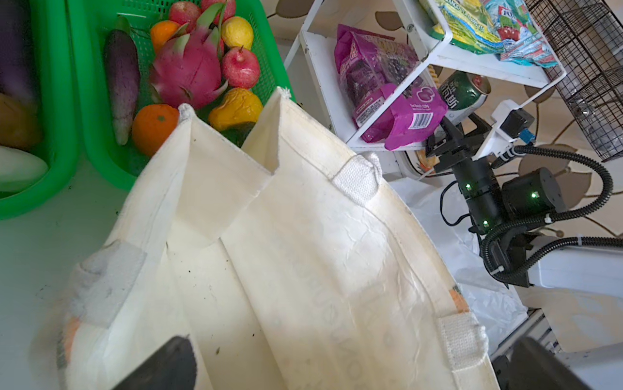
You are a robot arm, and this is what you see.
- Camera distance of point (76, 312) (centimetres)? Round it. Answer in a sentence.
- The distance from the camera to point (76, 312) is 17 cm.
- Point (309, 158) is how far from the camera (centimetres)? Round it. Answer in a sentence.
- The depth of point (309, 158) is 28 cm.
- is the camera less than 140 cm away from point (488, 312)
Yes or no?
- yes
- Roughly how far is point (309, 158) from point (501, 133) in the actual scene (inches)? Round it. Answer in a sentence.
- A straight line from point (309, 158) to point (501, 133) would be 12 in long.
